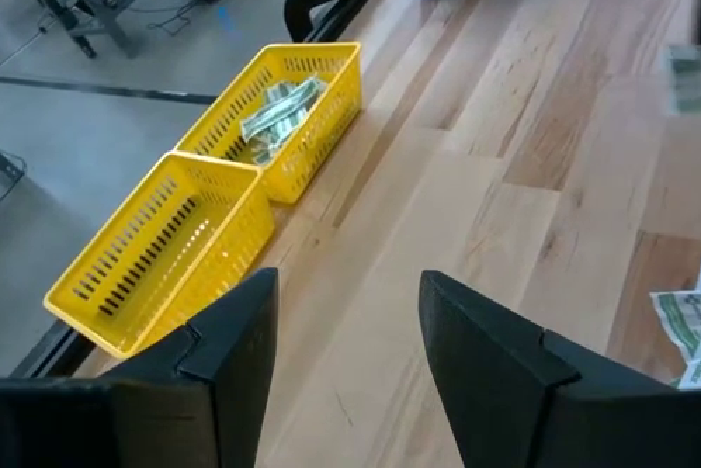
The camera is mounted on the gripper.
From the hand camera's perspective, the long green-striped strip at 684,335 is offset from the gripper centerline by 6.5 cm down.
To reach the long green-striped strip at 684,335, the hand has to go right.
The long green-striped strip at 684,335 is at a depth of 20.7 cm.
